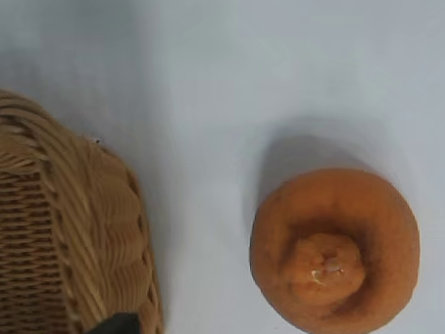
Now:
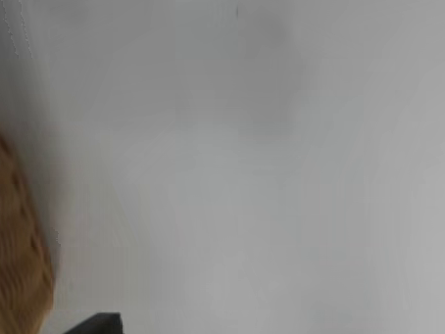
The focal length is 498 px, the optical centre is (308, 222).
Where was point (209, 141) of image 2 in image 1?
hidden
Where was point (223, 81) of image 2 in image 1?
[359, 145]
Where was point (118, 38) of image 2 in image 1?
[254, 100]
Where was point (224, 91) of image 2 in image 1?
[359, 155]
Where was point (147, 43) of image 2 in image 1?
[283, 105]
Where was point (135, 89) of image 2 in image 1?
[267, 151]
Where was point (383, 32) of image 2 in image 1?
out of view
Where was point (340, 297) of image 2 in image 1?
out of view
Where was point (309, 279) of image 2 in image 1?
out of view
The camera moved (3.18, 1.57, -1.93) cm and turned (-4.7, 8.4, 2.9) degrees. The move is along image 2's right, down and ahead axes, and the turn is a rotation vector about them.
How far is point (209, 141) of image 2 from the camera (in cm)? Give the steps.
Same point in image 1: hidden, so can't triangulate
Estimated depth ≈ 27.8 cm
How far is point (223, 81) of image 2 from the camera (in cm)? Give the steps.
Same point in image 1: (359, 145)
Lens distortion: small
Corrected for the turn = (359, 145) rotated by (4.7, -8.4, -2.9) degrees = (281, 102)
Disparity in x = 281 - 223 = 58 px
Pixels from centre = 281 - 308 = -27 px
Depth = (focal length · move right - pixels from centre · move ahead) / disparity = (498 · 3.18 - (-27) · (-1.93)) / 58 = (1583.64 - 52.11) / 58 = 1531.53 / 58 = 26.4 cm
